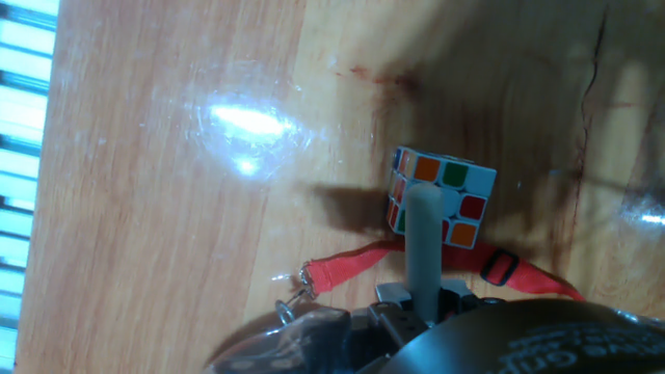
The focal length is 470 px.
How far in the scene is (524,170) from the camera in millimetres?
364

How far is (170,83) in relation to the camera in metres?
0.337

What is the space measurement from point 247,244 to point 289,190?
5.3cm

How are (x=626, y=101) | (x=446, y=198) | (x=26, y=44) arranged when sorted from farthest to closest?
(x=626, y=101) → (x=26, y=44) → (x=446, y=198)

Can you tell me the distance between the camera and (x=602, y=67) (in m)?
0.354

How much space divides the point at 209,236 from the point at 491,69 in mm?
245

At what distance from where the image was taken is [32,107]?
33.6cm

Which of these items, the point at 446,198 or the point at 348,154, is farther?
the point at 348,154

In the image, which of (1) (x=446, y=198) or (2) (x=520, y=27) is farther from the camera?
(2) (x=520, y=27)

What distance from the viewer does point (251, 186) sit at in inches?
13.88

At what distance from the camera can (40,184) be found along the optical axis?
0.343m

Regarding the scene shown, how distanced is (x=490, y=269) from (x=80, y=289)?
1.032 ft

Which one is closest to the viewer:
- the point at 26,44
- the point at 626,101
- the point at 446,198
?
the point at 446,198

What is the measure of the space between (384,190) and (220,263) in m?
0.138

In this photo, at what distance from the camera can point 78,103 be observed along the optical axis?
1.099ft

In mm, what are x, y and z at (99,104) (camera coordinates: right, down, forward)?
(-171, -61, 336)

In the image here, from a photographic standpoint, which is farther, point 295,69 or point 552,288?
point 552,288

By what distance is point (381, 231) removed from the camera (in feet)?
1.198

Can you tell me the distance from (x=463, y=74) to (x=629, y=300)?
9.20 inches

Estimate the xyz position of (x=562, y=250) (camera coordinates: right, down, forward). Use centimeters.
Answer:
(17.8, 4.9, 37.7)

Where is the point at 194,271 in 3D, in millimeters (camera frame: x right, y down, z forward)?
(-111, 63, 361)

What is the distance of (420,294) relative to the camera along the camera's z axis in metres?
0.163

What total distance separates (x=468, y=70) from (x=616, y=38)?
0.374ft
